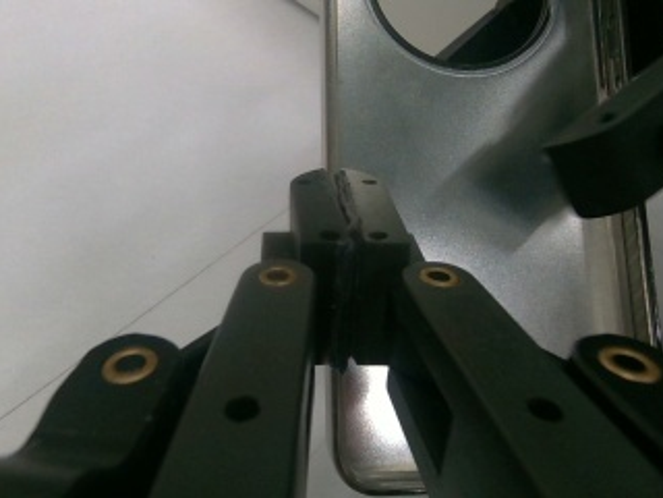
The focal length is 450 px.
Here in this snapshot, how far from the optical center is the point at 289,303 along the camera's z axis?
74 millimetres

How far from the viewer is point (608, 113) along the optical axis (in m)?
0.09

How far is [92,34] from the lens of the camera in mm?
294

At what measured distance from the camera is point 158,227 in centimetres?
22.0

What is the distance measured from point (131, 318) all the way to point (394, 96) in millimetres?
141

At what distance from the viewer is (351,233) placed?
92mm

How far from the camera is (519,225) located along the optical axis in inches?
5.28

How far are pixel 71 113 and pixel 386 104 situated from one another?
0.664 feet

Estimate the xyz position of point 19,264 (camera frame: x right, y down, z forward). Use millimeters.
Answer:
(-142, 7, 195)

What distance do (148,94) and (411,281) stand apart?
0.826ft

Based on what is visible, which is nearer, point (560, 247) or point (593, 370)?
point (593, 370)

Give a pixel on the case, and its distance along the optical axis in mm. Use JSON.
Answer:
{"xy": [475, 177], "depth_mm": 138}

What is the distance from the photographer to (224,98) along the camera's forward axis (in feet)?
0.92

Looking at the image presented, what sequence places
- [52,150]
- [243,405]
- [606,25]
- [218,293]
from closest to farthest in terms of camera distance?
[243,405] → [606,25] → [218,293] → [52,150]

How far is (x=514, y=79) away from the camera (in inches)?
5.64

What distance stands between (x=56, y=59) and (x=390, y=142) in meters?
0.25

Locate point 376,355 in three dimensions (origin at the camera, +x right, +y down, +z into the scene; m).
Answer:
(0.009, 0.021, 0.091)

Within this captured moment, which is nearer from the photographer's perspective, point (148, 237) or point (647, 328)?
point (647, 328)
